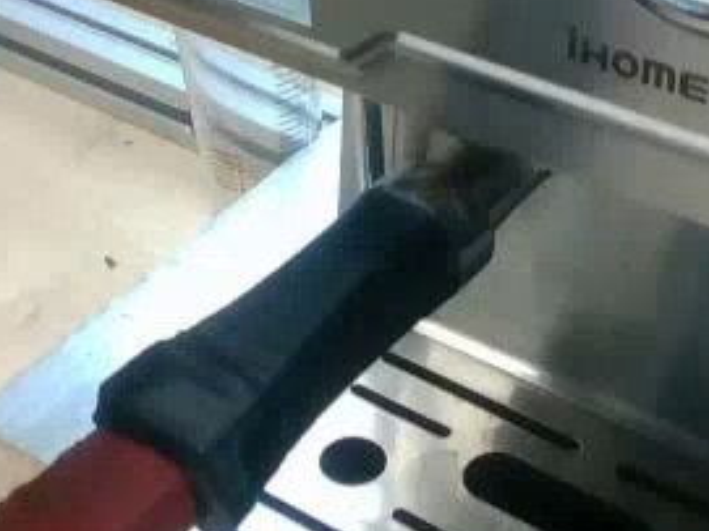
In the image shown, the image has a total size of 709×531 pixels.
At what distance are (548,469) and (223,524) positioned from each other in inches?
7.43

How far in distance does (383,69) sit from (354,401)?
0.199 metres

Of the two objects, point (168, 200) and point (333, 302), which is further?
point (168, 200)

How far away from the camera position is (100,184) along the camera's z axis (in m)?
0.636

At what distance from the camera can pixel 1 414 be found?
1.542 ft

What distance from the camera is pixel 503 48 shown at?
0.255 meters

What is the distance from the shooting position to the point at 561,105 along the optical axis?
0.254 meters

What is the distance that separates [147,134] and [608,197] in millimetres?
292

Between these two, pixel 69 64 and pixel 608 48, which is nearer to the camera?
pixel 608 48

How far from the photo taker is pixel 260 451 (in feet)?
0.872

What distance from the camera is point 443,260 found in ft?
0.998

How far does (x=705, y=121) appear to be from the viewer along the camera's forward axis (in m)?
0.238

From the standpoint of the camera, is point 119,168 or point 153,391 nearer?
point 153,391

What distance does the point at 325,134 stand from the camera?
1.850 ft

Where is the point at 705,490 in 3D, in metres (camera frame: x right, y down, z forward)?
(0.094, 0.061, 0.427)

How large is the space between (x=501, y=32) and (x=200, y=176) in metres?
0.393

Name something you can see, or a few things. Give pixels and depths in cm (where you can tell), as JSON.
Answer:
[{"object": "clear measuring glass", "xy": [247, 121]}, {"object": "espresso machine", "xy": [705, 79], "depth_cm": 23.4}, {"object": "pale counter", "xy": [51, 226], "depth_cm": 61.7}, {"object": "handle", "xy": [286, 341], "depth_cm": 27.7}]

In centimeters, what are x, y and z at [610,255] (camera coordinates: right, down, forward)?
(6.8, -0.3, 42.1)
